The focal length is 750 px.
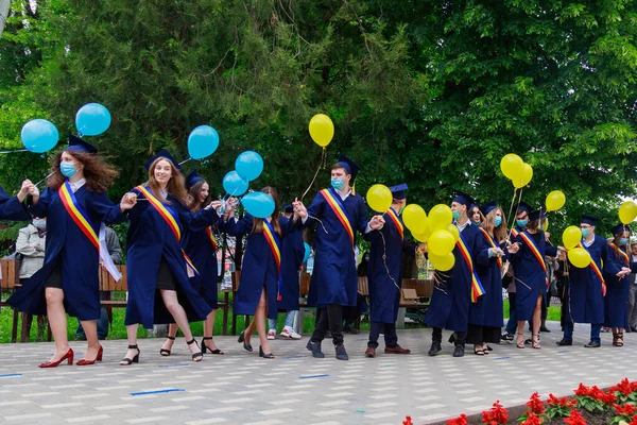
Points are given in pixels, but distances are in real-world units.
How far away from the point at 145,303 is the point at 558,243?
10.7 meters

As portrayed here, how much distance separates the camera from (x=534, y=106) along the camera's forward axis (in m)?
13.7

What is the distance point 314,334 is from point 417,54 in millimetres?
8686

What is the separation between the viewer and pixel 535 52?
47.9 feet

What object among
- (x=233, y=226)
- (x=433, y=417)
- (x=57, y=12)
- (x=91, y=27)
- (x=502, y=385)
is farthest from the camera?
(x=57, y=12)

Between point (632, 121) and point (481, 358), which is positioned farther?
point (632, 121)

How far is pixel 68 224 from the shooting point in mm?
7137

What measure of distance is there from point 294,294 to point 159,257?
8.68 ft

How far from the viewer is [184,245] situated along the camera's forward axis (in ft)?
29.1

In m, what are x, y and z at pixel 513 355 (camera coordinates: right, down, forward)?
(2.60, 1.91, 9.96)

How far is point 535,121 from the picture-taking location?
1405 cm

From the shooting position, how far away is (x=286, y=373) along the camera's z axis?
7168mm

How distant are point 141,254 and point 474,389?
3.49 m

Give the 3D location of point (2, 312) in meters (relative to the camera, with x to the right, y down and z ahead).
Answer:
(-7.07, 2.25, 16.72)

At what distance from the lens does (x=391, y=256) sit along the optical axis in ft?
30.1

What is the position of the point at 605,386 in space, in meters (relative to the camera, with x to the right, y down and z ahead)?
(2.69, 1.63, 7.00)

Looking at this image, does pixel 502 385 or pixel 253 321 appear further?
pixel 253 321

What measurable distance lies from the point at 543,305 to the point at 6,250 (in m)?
19.4

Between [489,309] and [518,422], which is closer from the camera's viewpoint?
[518,422]

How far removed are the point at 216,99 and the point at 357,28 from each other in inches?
146

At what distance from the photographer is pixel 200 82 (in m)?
13.3

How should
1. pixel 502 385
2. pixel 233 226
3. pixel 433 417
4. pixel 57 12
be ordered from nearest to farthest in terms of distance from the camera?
pixel 433 417, pixel 502 385, pixel 233 226, pixel 57 12

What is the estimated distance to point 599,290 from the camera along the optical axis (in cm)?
1152
